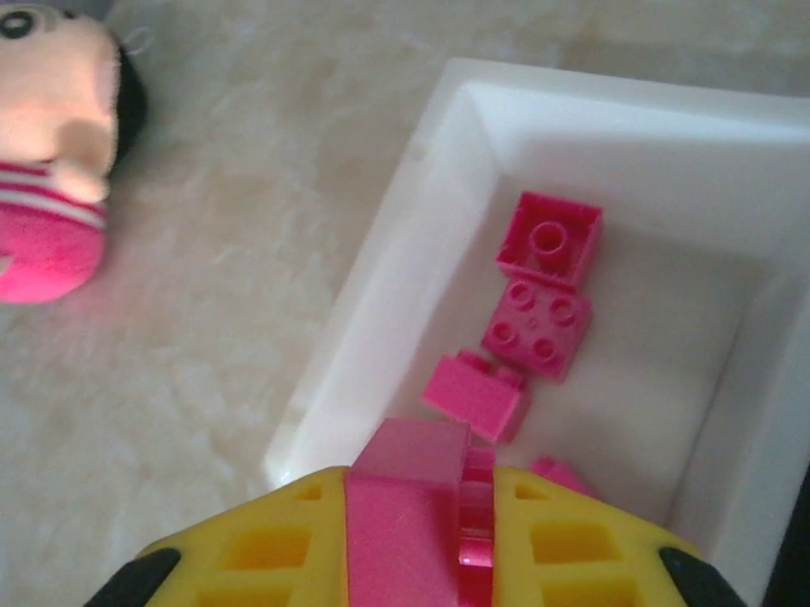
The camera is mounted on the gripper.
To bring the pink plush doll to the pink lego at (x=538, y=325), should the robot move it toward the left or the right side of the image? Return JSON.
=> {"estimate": "right"}
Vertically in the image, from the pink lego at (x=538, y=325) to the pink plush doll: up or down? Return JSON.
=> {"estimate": "up"}
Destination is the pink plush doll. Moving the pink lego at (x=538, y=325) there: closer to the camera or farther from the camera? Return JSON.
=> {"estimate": "farther"}
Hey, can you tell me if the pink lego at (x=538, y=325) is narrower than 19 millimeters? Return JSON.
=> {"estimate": false}
